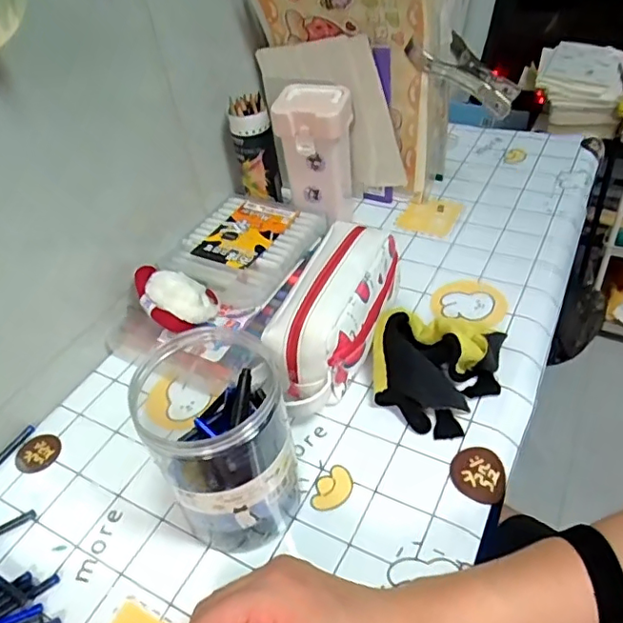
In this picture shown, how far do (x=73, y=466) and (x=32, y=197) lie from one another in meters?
0.249

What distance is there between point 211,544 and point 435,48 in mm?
567

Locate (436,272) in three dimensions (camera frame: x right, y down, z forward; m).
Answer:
(0.149, -0.046, 0.655)

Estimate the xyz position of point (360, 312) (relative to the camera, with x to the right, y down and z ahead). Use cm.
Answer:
(4.5, 0.1, 50.6)

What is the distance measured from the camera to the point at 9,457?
516 mm

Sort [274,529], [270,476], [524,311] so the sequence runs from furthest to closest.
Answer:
1. [524,311]
2. [274,529]
3. [270,476]

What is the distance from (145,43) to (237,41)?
16.1 cm

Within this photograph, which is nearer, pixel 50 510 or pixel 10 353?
pixel 50 510

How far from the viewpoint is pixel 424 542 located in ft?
1.374

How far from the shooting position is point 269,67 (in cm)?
68.8

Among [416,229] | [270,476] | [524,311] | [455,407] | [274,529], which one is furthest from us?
[416,229]

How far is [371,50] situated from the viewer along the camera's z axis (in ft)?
2.042

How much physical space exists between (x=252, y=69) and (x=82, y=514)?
548 millimetres

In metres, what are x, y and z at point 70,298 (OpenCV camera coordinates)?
(-0.249, -0.013, 0.571)

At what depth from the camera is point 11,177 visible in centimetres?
48.9

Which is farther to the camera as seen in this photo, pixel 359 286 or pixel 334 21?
pixel 334 21

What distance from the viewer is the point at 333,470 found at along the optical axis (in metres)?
0.473

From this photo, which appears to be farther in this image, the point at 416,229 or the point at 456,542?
the point at 416,229

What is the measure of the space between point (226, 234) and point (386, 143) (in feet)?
0.772

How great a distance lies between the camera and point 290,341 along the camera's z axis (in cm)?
48.0

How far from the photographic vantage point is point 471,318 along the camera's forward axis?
1.947ft

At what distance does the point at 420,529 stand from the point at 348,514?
5.7 centimetres

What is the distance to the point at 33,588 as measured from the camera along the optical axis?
0.417m
